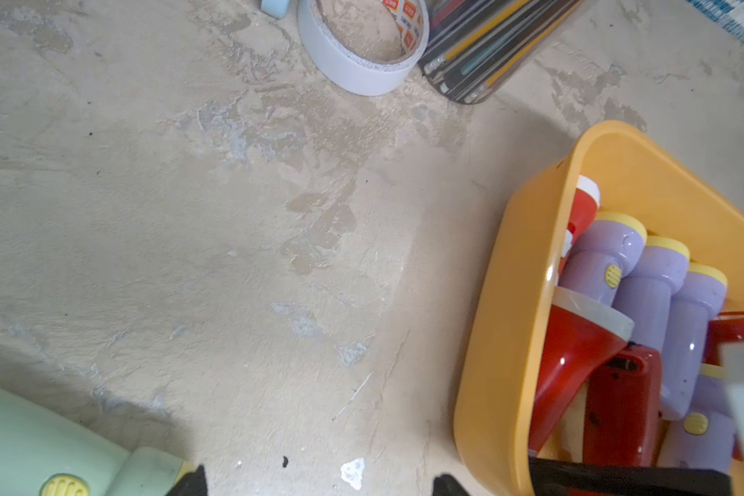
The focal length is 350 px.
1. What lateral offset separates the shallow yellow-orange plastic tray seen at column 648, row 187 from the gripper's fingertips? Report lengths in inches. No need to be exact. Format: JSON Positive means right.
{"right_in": 9}
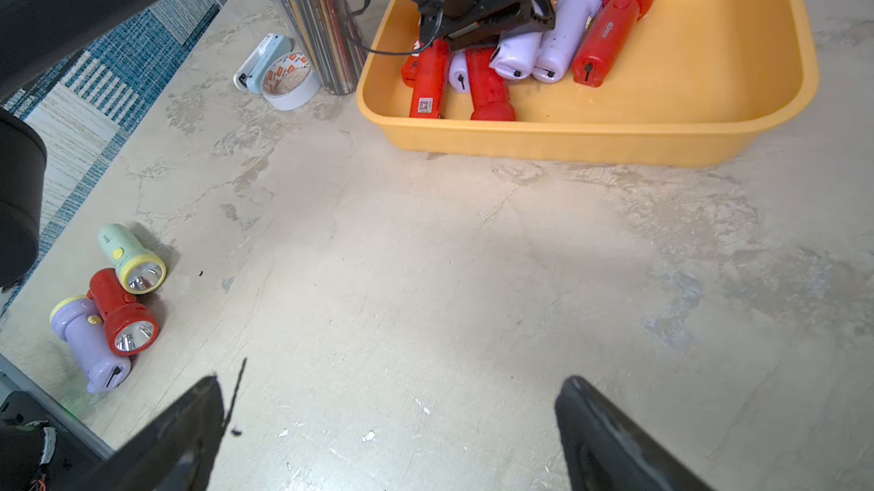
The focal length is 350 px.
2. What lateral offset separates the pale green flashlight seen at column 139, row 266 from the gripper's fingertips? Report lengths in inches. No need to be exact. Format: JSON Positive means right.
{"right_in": -12}
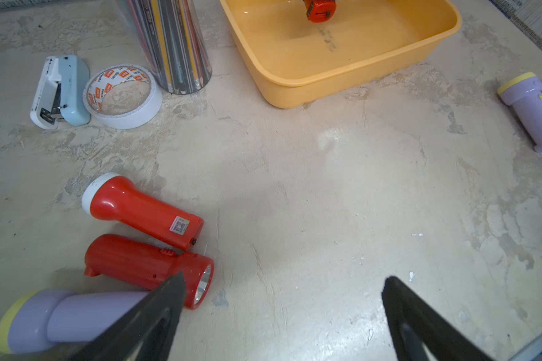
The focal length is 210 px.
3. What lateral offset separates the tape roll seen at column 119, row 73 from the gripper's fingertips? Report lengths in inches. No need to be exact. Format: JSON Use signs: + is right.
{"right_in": -10}
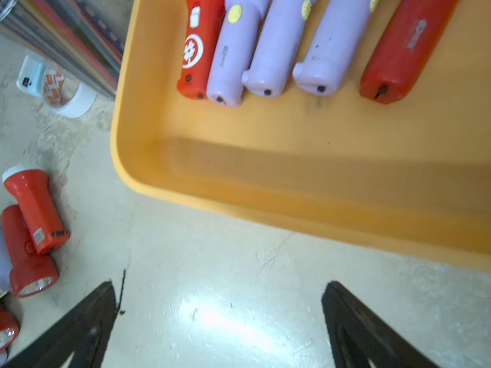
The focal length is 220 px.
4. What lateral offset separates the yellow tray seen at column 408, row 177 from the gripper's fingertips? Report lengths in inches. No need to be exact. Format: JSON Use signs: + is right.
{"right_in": 6}
